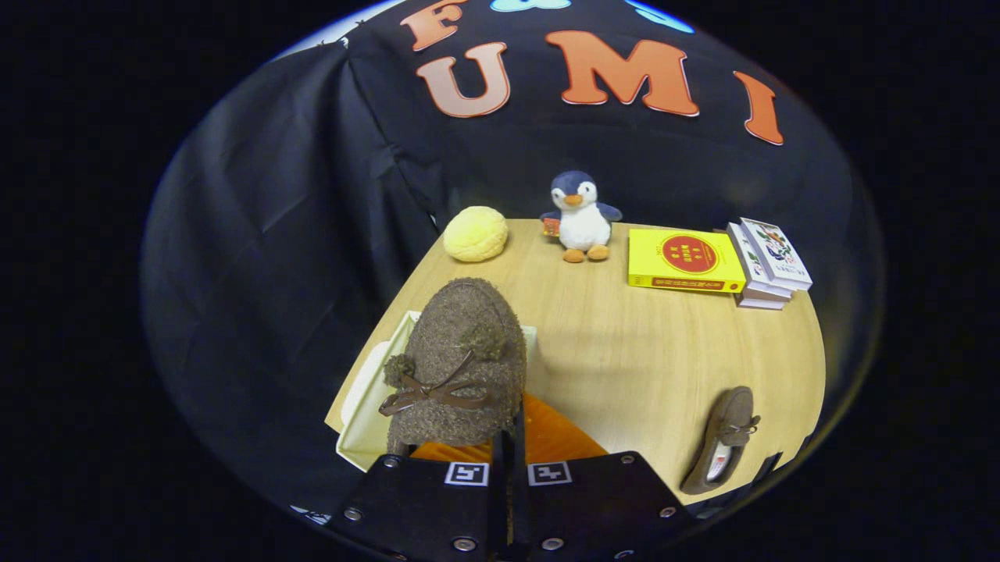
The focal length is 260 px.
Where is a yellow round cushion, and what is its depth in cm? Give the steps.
Location: (473, 240)
Opposite edges: (443, 234), (507, 234)
Span in the image = 507 - 443 = 64 px
True span ≈ 15.6 cm
Depth = focal length · true span / span in the image = 260 · 15.6 / 64 = 63.4 cm
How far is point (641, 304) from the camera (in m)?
0.46
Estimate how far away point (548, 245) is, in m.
0.64
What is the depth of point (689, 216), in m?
0.60
